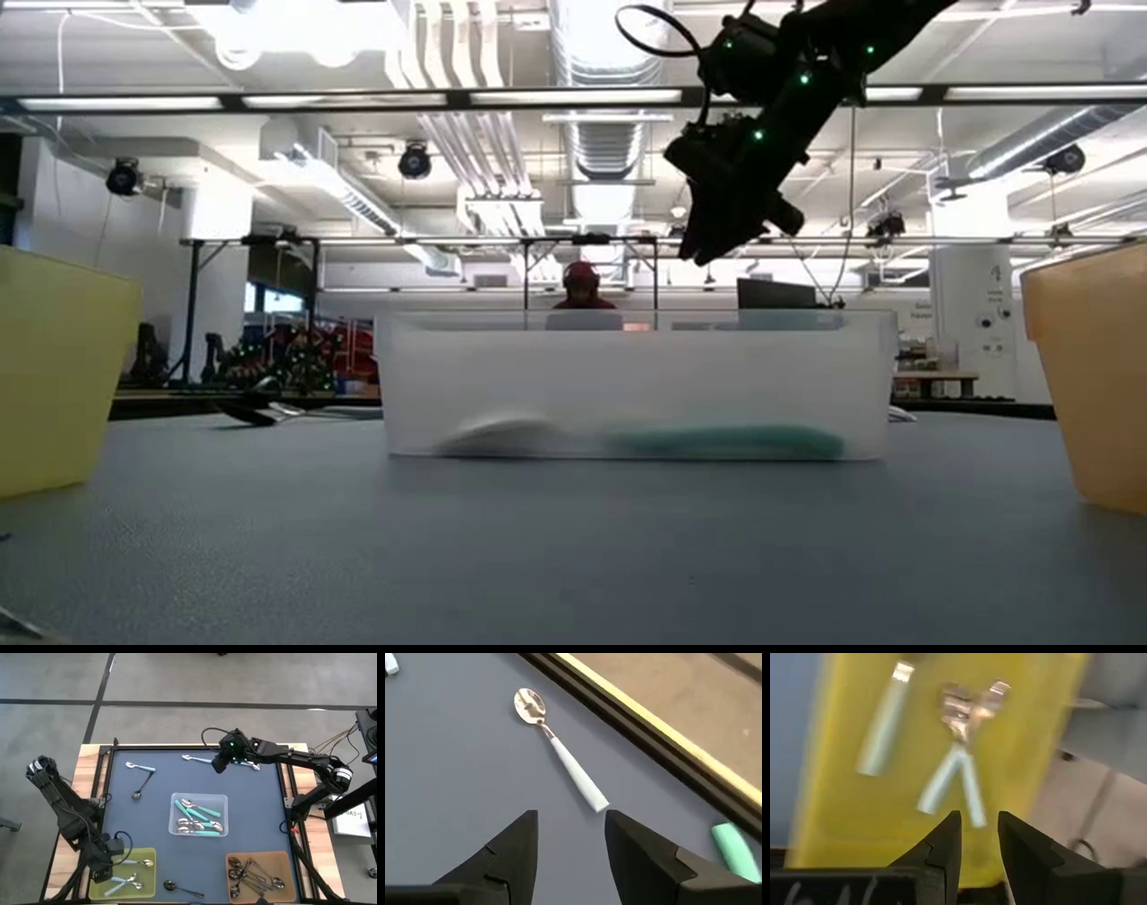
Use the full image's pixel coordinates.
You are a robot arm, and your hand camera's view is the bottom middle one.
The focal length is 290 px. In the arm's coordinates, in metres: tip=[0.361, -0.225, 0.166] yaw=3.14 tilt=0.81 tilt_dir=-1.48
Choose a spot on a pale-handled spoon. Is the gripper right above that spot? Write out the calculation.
Pale-handled spoon: at (561, 754)
Where the gripper would land: (581, 878)
Error right in the picture ~ -0.015 m
Error up in the picture ~ 0.117 m
Picture right, in the arm's axes = (cos(yaw), sin(yaw)) = (cos(3.14), sin(3.14)) = (-1.000, 0.002)
Picture up, in the arm's axes = (-sin(yaw), cos(yaw)) = (-0.002, -1.000)
Move = error right * picture right + error up * picture up = -0.015 * (-1.000, 0.002) + 0.117 * (-0.002, -1.000) = (0.015, -0.117) m
Goal = tip + move = (0.361, -0.225) + (0.015, -0.117) = (0.376, -0.342) m
Length of the move = sqrt(0.015**2 + (-0.117)**2) = 0.118 m
Lined up (within 0.02 m)? 0.118 >= 0.02, so no
